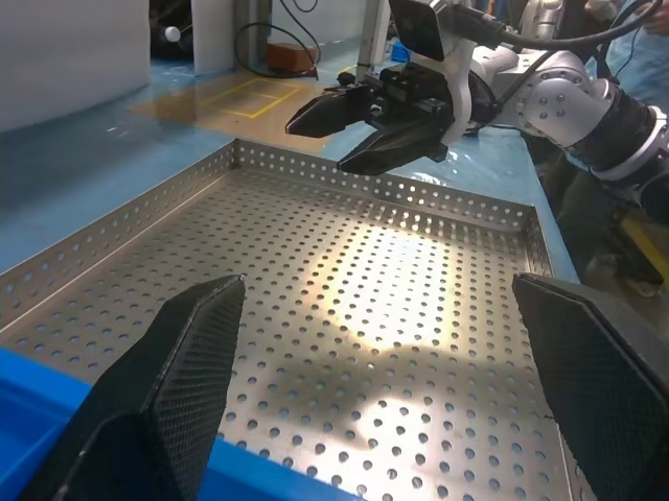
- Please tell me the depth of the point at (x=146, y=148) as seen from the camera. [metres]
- The point at (x=146, y=148) sits about 0.577m away.
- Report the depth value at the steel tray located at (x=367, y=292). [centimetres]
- It's roughly 36.8cm from the lens.
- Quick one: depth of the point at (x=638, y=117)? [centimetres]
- It's roughly 31.4cm from the lens.
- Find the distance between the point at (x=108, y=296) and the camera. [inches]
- I'd estimate 12.8in.
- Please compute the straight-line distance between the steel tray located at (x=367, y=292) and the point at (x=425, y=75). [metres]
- Somewhere around 0.184m.
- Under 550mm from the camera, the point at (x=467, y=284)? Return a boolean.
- true
